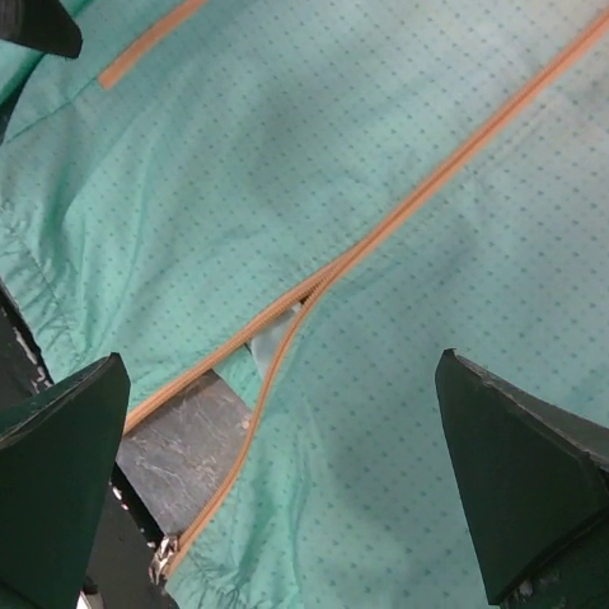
<question>left or right of the jaws: the metal slider located at (164, 556)
Reply in plain English.</question>
<answer>The lateral correction needed for the metal slider located at (164, 556) is to the left.</answer>
<question>At what distance from the camera does the metal slider located at (164, 556) appear? Reply in plain English.</question>
<answer>The metal slider located at (164, 556) lies at roughly 264 millimetres from the camera.</answer>
